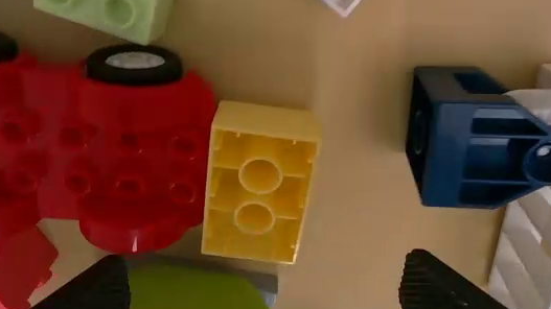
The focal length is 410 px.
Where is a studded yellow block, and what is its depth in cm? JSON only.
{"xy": [262, 153], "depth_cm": 12.0}
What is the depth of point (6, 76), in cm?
10.8
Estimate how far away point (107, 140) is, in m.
0.119
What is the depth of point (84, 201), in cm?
12.7
